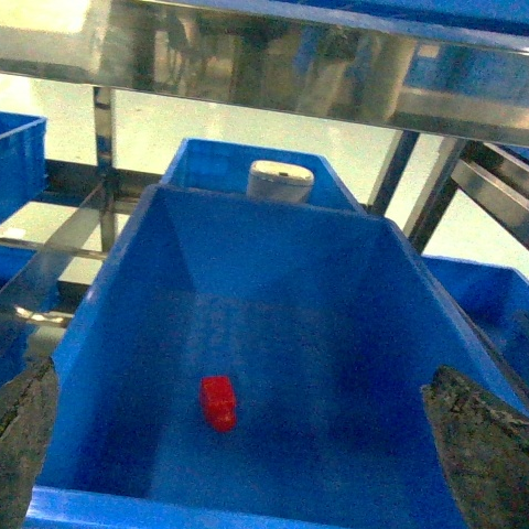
how long is the thing, the small red block @ (217, 402)
1: 24.8 cm
2: 12.2 cm
3: 6.0 cm
3
Ignore everything else; how wide is the small red block @ (217, 402)?
1: 2.0 cm
2: 3.9 cm
3: 1.0 cm
4: 7.7 cm
2
From the camera, how far is the small red block @ (217, 402)?
1: 47.8 cm
2: 79.4 cm
3: 131.9 cm
1
